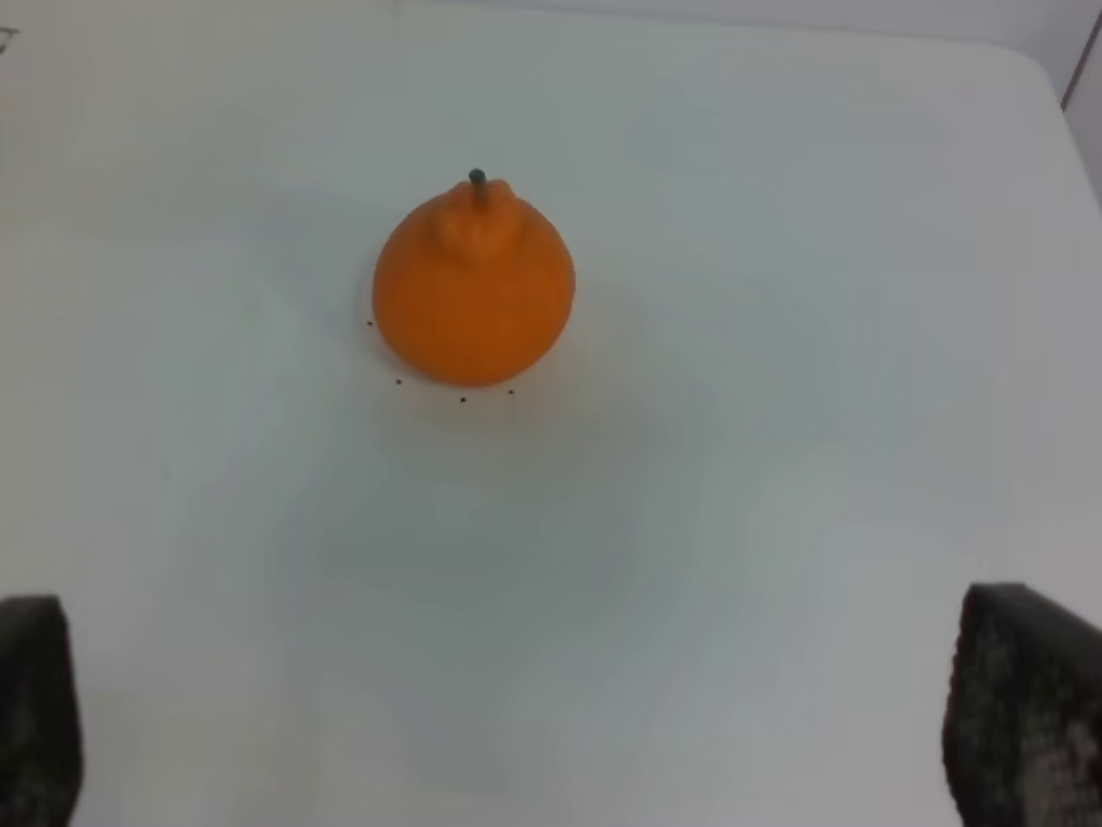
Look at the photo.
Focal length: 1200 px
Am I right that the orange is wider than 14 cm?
No

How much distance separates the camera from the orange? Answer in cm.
45.6 cm

